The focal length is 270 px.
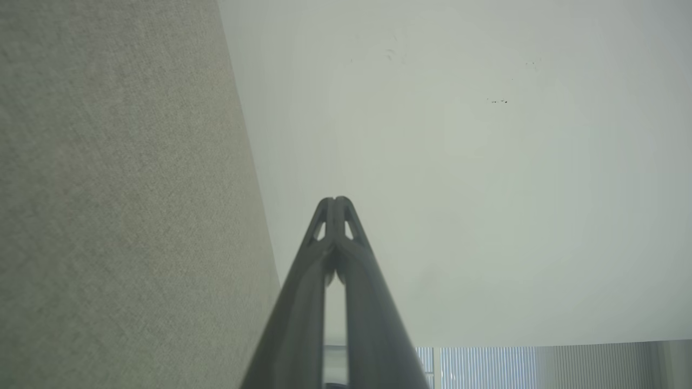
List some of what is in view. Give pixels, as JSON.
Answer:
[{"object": "small triangular cut-out", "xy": [320, 230]}]

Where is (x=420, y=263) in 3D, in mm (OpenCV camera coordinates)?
(263, 275, 906)

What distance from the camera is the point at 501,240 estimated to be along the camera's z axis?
771mm

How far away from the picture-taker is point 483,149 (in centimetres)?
66.9

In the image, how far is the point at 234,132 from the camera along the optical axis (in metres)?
0.347

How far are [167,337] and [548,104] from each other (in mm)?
796

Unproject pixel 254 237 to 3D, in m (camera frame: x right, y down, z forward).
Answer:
(-0.138, 0.085, 0.414)

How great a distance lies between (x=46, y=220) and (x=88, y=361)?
0.088 meters

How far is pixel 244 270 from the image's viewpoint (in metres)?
0.370

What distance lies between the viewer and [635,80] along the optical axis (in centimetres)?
55.8

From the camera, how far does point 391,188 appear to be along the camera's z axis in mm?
736

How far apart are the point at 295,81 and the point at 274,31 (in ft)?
0.337

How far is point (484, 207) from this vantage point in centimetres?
76.9

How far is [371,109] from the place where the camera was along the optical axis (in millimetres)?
615

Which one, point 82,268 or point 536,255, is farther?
point 536,255

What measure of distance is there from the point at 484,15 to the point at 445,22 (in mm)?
77

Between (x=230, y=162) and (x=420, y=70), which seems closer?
(x=230, y=162)

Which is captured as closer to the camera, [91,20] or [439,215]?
[91,20]
